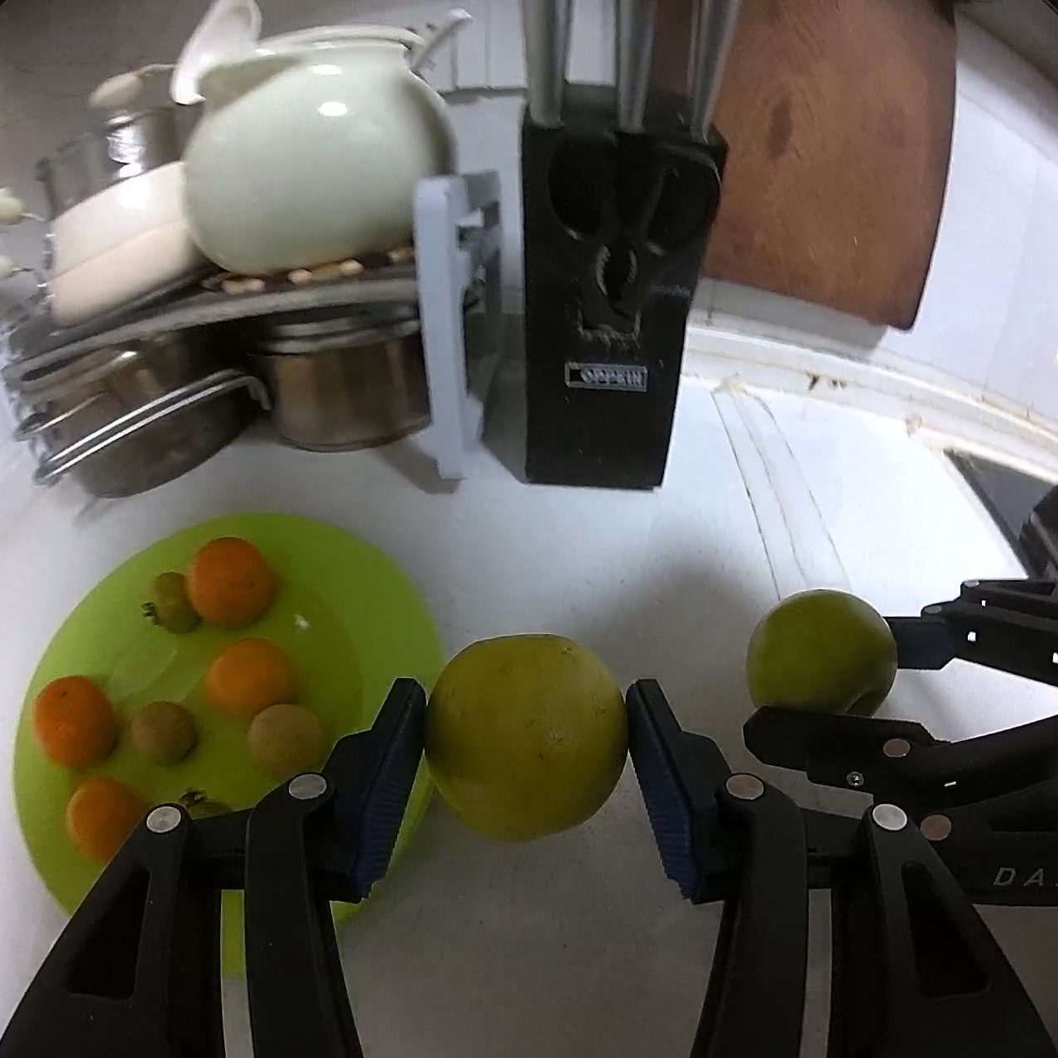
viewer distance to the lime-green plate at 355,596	8.5 inches
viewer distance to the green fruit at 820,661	4.8 inches
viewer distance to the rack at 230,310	8.0 inches
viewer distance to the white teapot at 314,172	6.4 inches
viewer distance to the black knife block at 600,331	9.3 inches
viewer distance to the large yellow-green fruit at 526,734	3.9 inches
